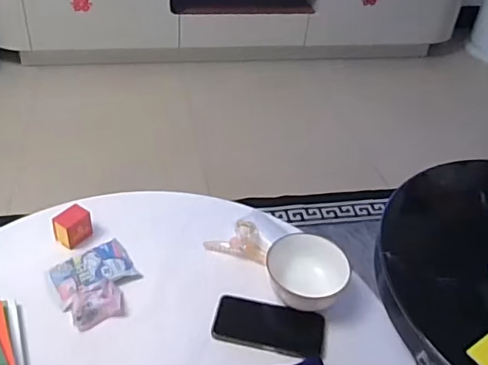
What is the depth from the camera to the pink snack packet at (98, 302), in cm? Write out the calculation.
Edges: (71, 315), (123, 294)
Physical span across the view: about 8.5 cm
Span in the image = sqrt((123 - 71)^2 + (315 - 294)^2) = 56 px
Focal length: about 520 px
Distance = focal length * physical span / span in the image = 520 * 8.5 / 56 = 78.9 cm
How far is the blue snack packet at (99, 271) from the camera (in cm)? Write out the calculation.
Edges: (53, 291), (129, 255)
Physical span across the view: about 13.5 cm
Span in the image = sqrt((129 - 53)^2 + (291 - 255)^2) = 84 px
Distance = focal length * physical span / span in the image = 520 * 13.5 / 84 = 83.6 cm
